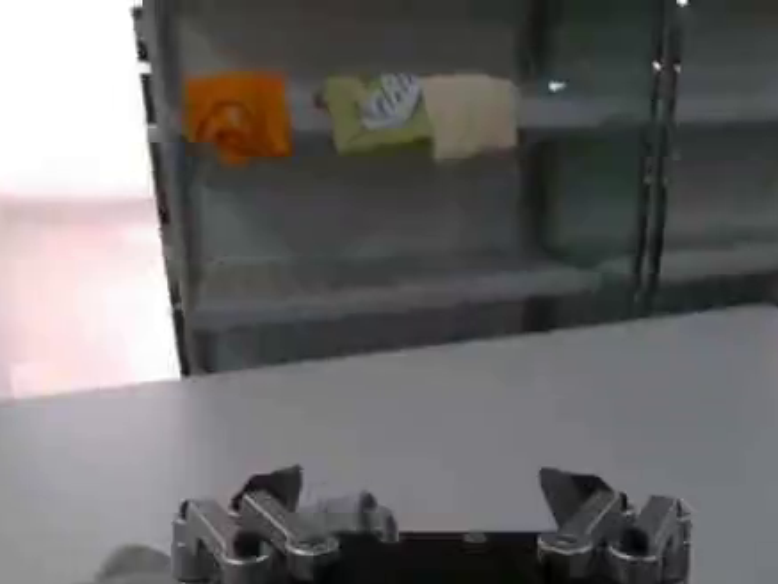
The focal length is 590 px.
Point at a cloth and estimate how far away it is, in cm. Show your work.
Location: (235, 109)
Endpoints: (183, 122), (288, 116)
Span in the image = sqrt((288 - 183)**2 + (122 - 116)**2) = 105 px
True span ~ 18.6 cm
Distance = focal length * true span / span in the image = 590 * 18.6 / 105 = 104.5 cm
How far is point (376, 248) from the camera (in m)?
1.58
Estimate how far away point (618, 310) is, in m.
1.34
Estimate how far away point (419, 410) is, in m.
0.53
